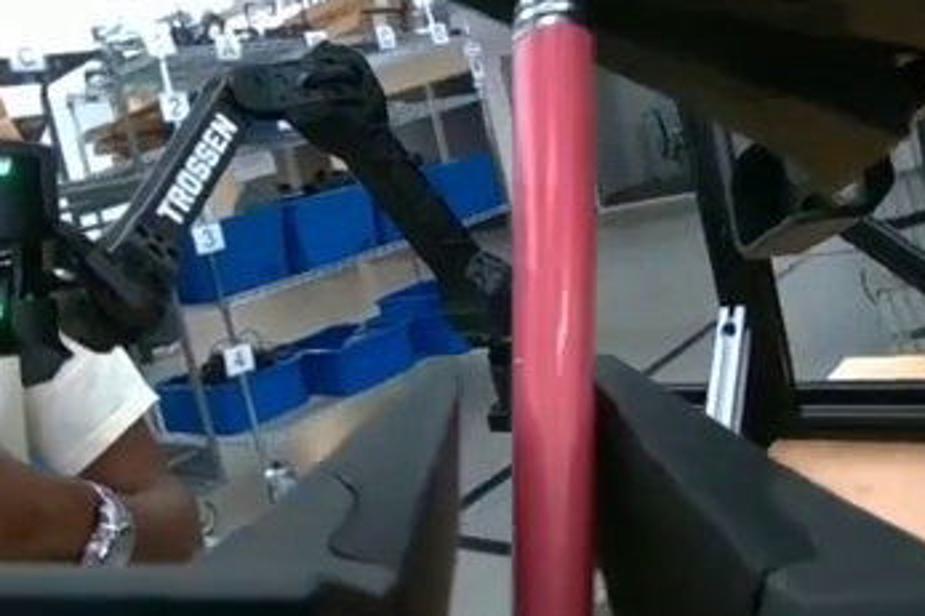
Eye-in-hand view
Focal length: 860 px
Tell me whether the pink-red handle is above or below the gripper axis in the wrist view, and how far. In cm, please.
Up by 1.4 centimetres.
